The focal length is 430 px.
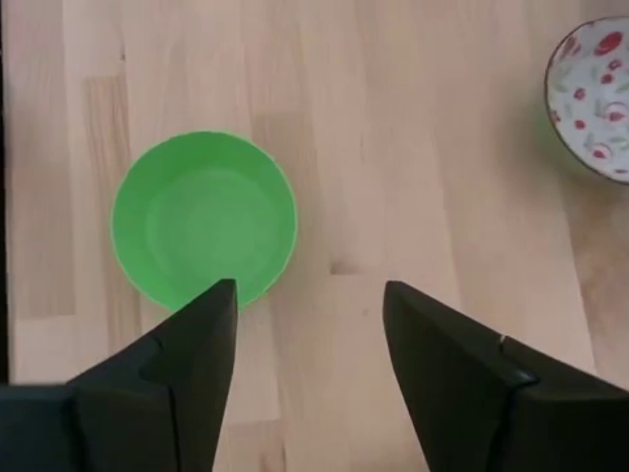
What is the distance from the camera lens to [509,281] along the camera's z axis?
1.104 feet

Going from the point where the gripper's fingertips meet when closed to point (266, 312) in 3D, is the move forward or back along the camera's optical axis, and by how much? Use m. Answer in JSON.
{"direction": "forward", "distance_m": 0.202}

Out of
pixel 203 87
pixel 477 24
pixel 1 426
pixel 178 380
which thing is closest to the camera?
pixel 1 426

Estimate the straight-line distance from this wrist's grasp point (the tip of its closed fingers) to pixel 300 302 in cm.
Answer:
20.8

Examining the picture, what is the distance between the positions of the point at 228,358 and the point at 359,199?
0.829 ft

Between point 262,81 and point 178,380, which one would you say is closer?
point 178,380

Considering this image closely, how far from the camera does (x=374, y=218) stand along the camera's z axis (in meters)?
0.330

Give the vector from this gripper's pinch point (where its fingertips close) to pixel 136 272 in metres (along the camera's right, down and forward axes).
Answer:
(-0.117, 0.005, 0.159)

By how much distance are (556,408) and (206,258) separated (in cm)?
27.6

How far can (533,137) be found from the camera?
0.355 meters

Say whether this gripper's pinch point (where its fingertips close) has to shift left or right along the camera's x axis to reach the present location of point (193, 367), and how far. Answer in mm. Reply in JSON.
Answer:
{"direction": "left", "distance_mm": 18}

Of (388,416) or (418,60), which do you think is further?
(418,60)

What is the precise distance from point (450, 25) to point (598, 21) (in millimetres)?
101

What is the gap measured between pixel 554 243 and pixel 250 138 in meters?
0.250

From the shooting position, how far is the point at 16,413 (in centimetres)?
3.0

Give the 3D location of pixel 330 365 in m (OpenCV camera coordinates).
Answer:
(0.011, 0.095, 0.312)

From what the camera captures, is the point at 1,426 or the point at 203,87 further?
the point at 203,87

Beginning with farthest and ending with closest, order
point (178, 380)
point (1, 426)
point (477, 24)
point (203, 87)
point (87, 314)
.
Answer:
1. point (477, 24)
2. point (203, 87)
3. point (87, 314)
4. point (178, 380)
5. point (1, 426)

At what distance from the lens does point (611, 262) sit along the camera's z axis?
1.142 ft

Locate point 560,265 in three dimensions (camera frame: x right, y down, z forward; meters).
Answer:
(0.188, 0.023, 0.343)

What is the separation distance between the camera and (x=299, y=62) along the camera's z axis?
0.340 meters

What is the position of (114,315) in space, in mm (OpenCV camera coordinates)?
(-148, 58, 298)

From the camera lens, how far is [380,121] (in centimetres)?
34.1

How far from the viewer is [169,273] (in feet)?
0.992

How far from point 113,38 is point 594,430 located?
381 mm

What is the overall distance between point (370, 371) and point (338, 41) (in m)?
0.261

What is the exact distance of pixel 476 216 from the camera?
0.340m
